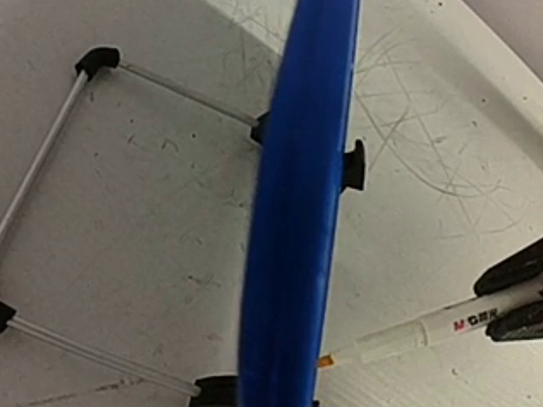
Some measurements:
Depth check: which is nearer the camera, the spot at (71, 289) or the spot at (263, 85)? the spot at (71, 289)
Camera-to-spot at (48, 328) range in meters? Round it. 0.22m
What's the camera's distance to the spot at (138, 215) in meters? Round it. 0.27m
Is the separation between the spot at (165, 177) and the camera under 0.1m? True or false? false
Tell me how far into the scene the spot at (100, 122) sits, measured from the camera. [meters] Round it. 0.28m
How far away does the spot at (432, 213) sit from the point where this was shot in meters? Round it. 0.40m
